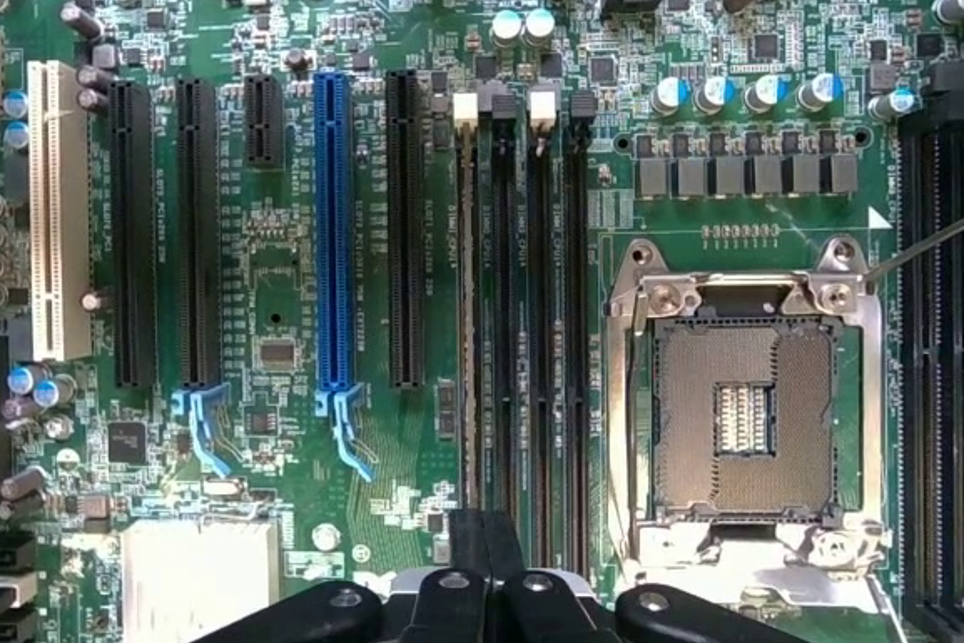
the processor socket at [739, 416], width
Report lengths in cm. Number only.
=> 7.8
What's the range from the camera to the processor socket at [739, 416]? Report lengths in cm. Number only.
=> 18.7
